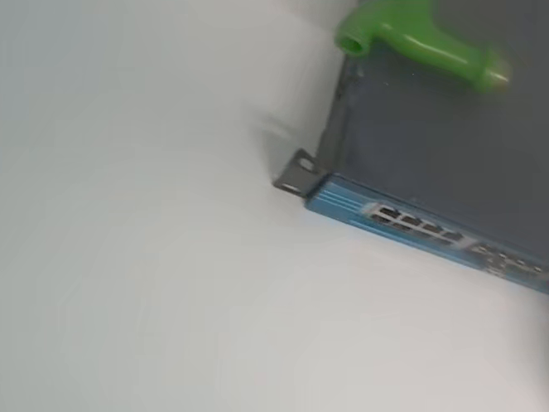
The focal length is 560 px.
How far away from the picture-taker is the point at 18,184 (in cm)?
29.9

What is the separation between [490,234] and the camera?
0.303 metres

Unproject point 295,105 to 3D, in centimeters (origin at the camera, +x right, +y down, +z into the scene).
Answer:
(1.5, -5.6, 34.3)

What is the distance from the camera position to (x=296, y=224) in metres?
0.323

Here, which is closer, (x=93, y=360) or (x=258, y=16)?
(x=93, y=360)

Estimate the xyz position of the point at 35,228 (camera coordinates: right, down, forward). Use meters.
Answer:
(-0.099, 0.009, 0.295)

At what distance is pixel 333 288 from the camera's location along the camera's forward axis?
318 mm

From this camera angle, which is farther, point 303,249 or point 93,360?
point 303,249

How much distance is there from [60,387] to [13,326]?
1.22 inches

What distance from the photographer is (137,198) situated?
1.012 ft

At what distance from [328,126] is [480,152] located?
9.1cm

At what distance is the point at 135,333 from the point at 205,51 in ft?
0.479

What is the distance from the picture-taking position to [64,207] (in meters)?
0.300

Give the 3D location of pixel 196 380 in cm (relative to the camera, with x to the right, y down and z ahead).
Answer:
(-3.2, 7.7, 29.1)

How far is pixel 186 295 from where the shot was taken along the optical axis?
0.985 ft

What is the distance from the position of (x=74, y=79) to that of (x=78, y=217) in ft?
0.219

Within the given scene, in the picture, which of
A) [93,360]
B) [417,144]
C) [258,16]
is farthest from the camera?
[258,16]

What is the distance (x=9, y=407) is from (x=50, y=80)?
140 millimetres

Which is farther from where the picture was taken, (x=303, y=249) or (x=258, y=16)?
(x=258, y=16)

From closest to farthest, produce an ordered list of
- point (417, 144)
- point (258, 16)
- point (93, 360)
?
1. point (93, 360)
2. point (417, 144)
3. point (258, 16)

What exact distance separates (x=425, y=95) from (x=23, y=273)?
0.210 meters

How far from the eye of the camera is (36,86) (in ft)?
1.028

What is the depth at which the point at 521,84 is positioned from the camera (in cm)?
34.0
